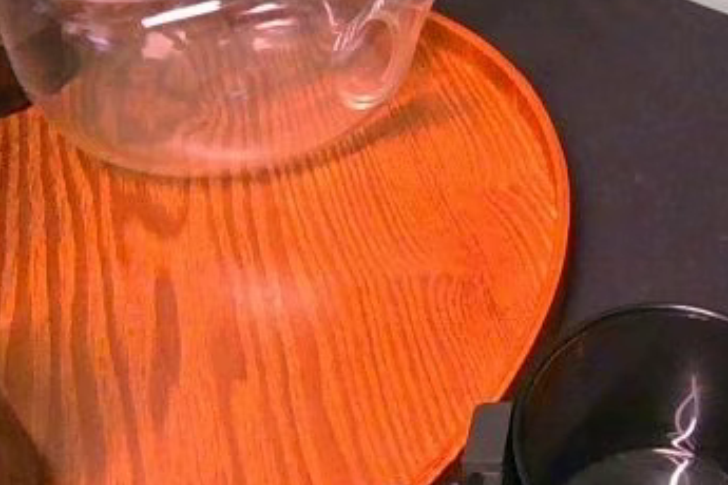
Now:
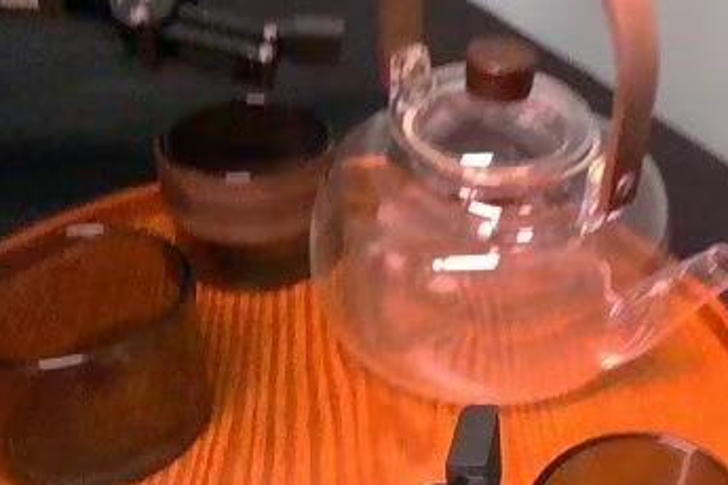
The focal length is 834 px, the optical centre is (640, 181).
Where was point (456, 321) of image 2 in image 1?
[182, 85]
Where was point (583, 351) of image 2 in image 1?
[327, 97]
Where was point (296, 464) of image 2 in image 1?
[35, 261]
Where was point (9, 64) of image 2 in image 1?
out of view
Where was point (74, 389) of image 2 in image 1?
out of view
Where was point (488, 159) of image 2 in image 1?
out of view
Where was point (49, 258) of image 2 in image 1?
out of view
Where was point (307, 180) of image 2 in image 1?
out of view
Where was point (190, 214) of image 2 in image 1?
out of view
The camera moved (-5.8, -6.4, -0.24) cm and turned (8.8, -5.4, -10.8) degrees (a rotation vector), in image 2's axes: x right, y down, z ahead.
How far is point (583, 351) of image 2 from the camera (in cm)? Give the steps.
Same point in image 1: (327, 97)
Lens distortion: small
Corrected for the turn = (327, 97) rotated by (-8.8, 5.4, 10.8) degrees = (424, 178)
Shift in y = 178 - 351 = -173 px
Pixels from centre = 178 - 181 = -3 px
Depth = (focal length · move down - pixels from centre · move ahead) / shift = (834 · (-6.4) - (-3) · (-0.24)) / (-173) = (-5337.6 - 0.72) / (-173) = -5338.32 / (-173) = 30.9 cm
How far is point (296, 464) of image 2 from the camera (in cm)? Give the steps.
Same point in image 1: (35, 261)
Lens distortion: too large to triangulate
Depth ≈ 28.2 cm
